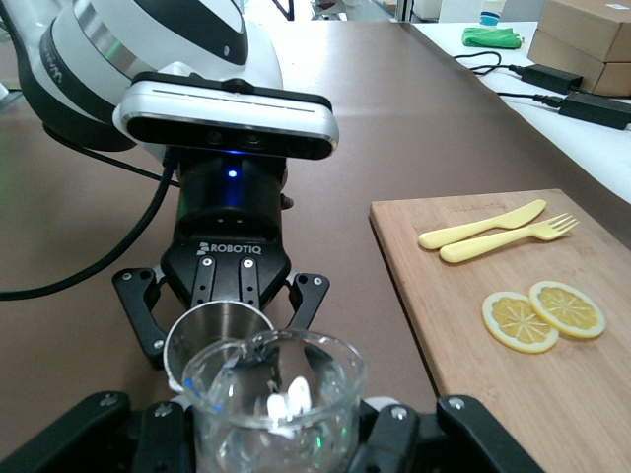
Say which is more distant from the camera: point (290, 81) or point (316, 113).
Answer: point (290, 81)
Which is at less depth: point (396, 26) or point (407, 429)?
Answer: point (407, 429)
how far is point (396, 26) from point (407, 429) in real life
Answer: about 1.347 m
Along the viewing direction, how far away is point (421, 32)?
Answer: about 1.153 m
Straight-line distance, point (421, 32) to point (316, 113)?
Answer: about 1.130 m
I need the actual distance from point (487, 296) to point (290, 81), not the on-screen one.
Answer: about 0.650 m
Let me know the depth of point (487, 296).
Answer: about 0.333 m
Point (525, 70) — depth?
Answer: about 0.825 m
